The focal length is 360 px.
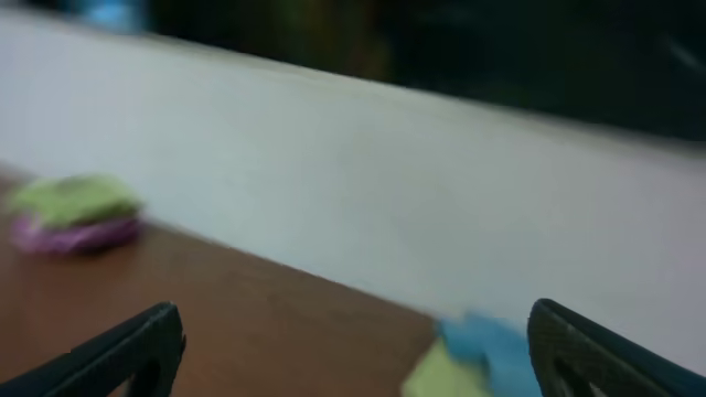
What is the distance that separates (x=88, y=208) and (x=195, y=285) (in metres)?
0.21

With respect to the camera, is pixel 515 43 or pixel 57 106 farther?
pixel 57 106

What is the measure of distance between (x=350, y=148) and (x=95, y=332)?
1.494 ft

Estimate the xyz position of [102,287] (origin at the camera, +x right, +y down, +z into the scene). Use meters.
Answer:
(-0.364, 0.133, 0.521)

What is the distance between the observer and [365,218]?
0.67 m

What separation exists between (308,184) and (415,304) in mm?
299

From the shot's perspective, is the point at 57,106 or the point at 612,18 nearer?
the point at 612,18

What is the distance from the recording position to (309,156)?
2.193ft

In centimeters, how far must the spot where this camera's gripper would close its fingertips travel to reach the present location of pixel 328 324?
48.1

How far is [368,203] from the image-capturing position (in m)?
0.66

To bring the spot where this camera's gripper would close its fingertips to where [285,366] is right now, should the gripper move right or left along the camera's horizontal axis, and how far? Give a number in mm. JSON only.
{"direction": "left", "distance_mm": 80}

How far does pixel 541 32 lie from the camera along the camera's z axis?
53.0cm

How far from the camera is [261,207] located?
71.4 cm

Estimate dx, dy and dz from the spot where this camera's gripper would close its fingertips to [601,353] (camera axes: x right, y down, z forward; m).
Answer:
(0.046, -0.006, -0.030)

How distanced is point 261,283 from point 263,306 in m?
0.07

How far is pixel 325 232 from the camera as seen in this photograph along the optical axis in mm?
690

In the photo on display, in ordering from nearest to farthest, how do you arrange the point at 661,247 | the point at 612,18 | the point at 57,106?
1. the point at 612,18
2. the point at 661,247
3. the point at 57,106

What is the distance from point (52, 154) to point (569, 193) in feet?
3.52

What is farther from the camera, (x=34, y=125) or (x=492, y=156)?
(x=34, y=125)

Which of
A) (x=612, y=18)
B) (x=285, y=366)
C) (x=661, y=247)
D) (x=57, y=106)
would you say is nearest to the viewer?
(x=285, y=366)

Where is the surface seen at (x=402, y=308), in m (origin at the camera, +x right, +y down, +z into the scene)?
(0.093, 0.198, 0.636)

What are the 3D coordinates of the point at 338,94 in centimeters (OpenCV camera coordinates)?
(-2.0, -18.1, 63.3)

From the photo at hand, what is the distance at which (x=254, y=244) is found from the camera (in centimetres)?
73.3

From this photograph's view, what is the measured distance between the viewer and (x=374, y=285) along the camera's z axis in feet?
2.25

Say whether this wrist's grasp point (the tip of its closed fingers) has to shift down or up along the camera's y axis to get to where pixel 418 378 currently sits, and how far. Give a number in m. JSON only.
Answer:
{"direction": "down", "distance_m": 0.192}

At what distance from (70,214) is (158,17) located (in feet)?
1.33

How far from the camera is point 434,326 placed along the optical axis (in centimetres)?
60.2
